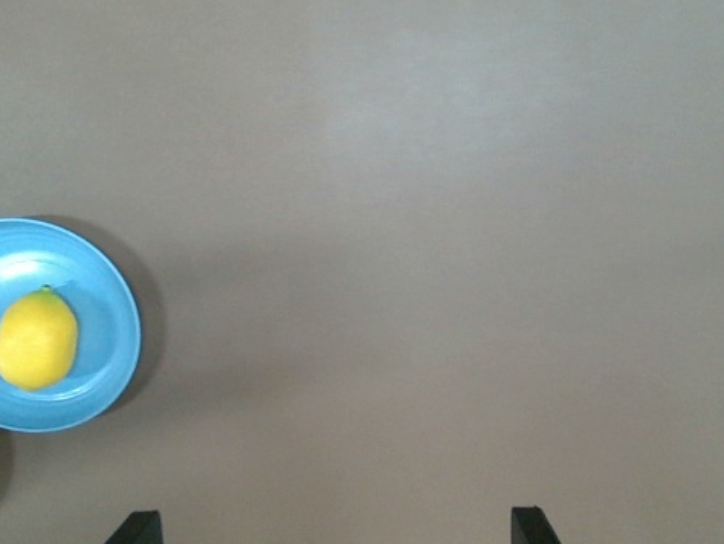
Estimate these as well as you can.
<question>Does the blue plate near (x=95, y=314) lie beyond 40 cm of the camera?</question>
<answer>yes</answer>
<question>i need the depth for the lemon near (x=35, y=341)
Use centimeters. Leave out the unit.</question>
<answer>49.8</answer>
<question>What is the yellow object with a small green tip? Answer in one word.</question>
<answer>Lemon</answer>
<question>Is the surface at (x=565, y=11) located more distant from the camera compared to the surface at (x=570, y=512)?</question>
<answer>no</answer>
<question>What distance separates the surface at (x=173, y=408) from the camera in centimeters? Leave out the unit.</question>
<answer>58.3</answer>
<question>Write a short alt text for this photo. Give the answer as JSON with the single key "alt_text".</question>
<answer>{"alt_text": "A yellow lemon on a blue plate at the left edge of a plain grey-brown surface, with two dark gripper tips at the bottom."}</answer>
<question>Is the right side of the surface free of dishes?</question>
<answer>Yes, there are no dishes on the right side.</answer>
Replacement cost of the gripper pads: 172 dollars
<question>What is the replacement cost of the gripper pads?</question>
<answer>The replacement cost of the gripper pads is 172 dollars.</answer>
